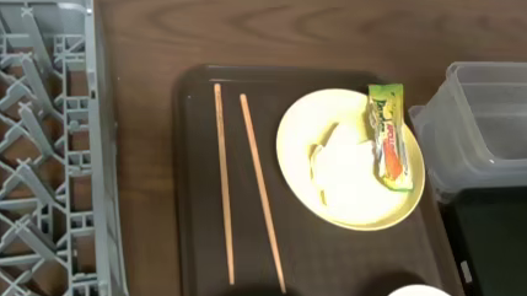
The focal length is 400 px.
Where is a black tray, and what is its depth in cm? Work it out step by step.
Location: (347, 267)
Opposite edges: (179, 238), (429, 238)
Size in the image = 429 - 179 = 250 px
Physical size: about 28.6 cm
Distance = focal length * physical size / size in the image = 400 * 28.6 / 250 = 45.8 cm
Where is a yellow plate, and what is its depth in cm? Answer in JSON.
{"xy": [327, 108], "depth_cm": 49.7}
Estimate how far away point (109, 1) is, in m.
0.511
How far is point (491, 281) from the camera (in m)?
0.461
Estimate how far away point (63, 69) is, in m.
0.440
